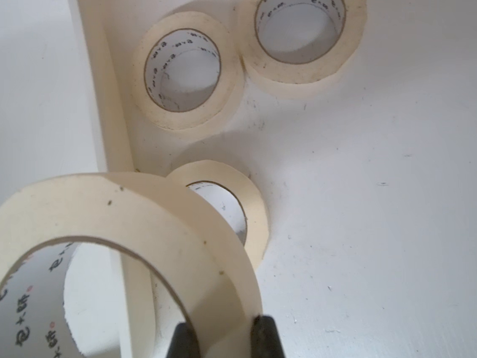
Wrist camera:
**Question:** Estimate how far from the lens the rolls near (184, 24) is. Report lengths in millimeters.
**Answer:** 283 mm

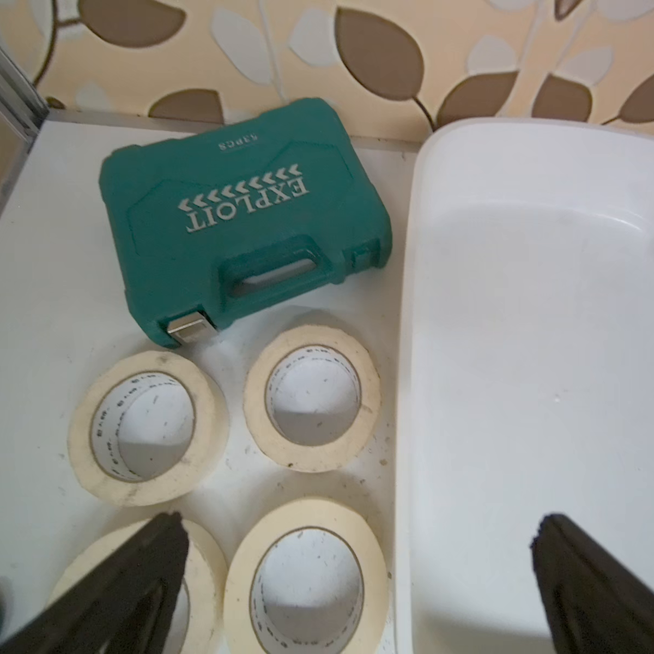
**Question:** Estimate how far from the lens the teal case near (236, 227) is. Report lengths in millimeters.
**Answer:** 335 mm

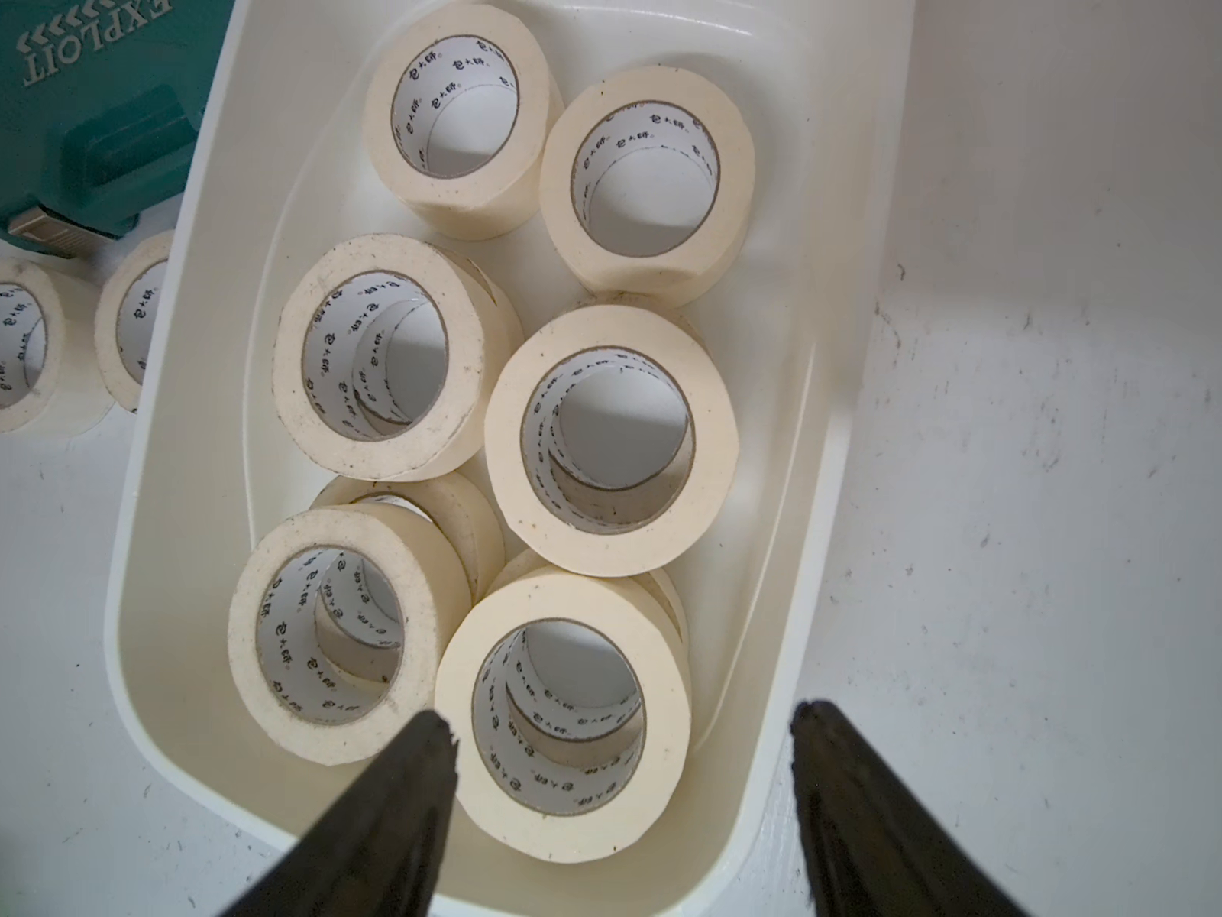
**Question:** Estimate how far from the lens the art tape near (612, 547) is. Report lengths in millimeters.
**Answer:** 231 mm

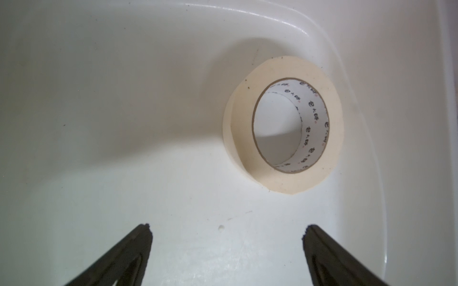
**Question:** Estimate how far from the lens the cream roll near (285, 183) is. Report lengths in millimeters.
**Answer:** 143 mm

